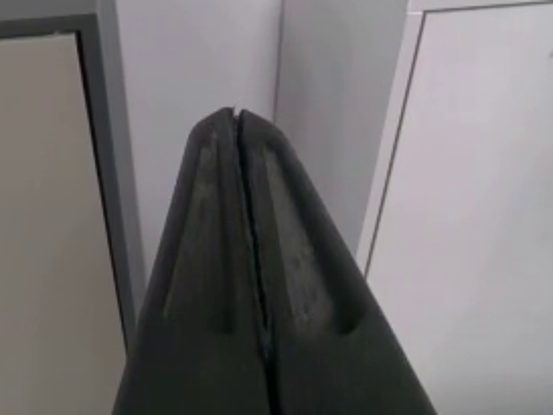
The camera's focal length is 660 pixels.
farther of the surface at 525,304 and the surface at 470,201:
surface at 525,304
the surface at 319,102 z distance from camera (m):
0.598
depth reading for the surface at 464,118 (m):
0.464
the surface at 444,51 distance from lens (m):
0.422
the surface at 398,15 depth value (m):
0.407
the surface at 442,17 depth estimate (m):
0.404
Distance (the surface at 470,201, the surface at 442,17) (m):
0.170
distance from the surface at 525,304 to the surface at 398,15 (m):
0.344
